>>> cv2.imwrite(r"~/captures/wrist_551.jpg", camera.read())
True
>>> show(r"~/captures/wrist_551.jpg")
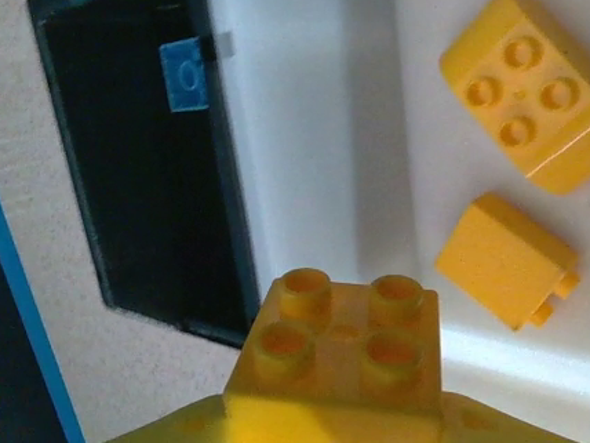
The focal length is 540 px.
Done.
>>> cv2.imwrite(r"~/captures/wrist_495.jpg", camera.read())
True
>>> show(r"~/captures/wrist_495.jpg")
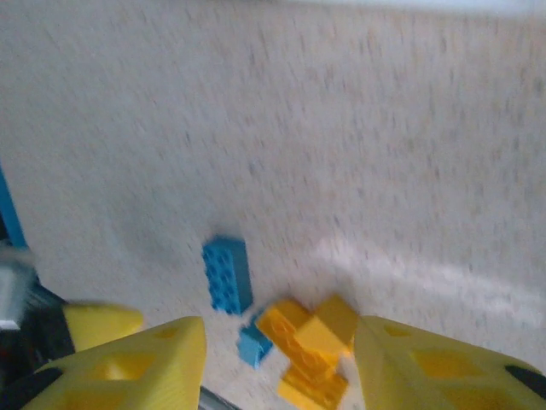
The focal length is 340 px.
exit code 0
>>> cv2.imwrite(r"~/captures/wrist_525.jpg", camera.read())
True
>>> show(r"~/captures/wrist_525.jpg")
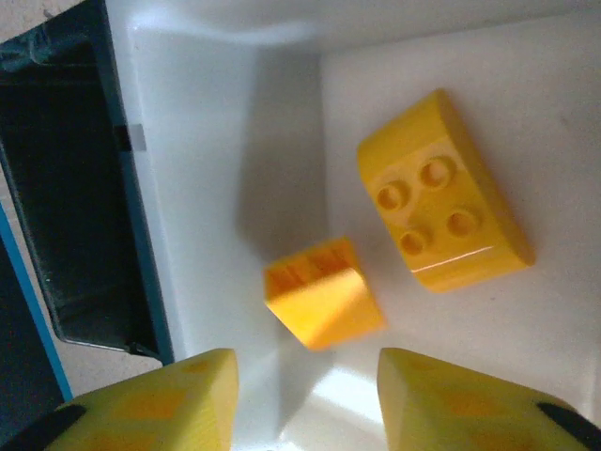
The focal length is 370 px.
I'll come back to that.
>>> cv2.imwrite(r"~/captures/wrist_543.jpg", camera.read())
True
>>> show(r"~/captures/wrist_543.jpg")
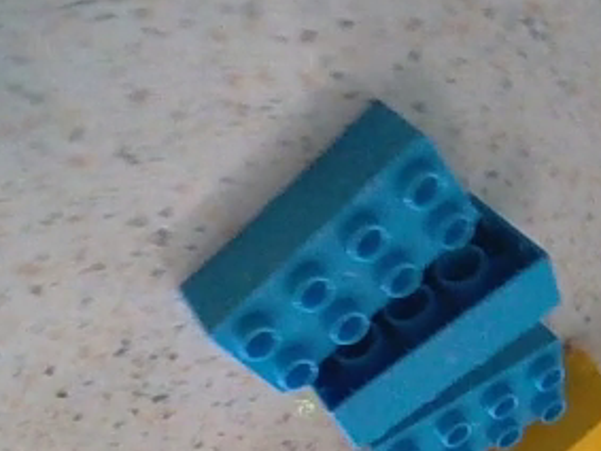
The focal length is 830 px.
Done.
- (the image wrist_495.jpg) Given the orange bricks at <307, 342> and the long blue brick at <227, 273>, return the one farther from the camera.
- the long blue brick
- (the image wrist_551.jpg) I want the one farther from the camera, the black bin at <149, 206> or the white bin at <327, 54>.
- the black bin
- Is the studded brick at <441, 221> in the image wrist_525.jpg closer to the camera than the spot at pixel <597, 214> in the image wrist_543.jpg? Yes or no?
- yes
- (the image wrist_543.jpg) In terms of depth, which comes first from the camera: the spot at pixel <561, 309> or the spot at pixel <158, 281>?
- the spot at pixel <158, 281>
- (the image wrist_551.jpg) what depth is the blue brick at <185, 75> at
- approximately 254 mm
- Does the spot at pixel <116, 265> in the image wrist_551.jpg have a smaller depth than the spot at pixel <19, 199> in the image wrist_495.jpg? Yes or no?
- yes
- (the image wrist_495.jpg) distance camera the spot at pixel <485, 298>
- approximately 188 mm
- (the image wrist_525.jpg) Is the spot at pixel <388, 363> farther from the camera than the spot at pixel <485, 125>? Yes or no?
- no
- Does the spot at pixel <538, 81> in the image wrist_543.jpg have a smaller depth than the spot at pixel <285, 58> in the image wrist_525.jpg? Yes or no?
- no
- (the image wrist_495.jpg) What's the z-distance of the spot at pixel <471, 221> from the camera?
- approximately 179 mm
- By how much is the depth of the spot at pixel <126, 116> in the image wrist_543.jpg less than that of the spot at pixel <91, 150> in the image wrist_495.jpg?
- 185 mm
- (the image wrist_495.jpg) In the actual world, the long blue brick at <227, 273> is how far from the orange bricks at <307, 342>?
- approximately 82 mm
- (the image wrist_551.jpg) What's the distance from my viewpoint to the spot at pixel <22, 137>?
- approximately 490 mm
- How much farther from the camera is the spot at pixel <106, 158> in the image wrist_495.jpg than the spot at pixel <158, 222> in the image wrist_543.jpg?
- 160 mm
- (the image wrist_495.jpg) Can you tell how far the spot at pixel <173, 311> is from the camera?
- approximately 372 mm
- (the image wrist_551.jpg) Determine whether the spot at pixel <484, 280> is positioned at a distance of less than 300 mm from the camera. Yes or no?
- yes
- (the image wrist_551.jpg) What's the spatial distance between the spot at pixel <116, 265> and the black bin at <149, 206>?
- approximately 32 mm
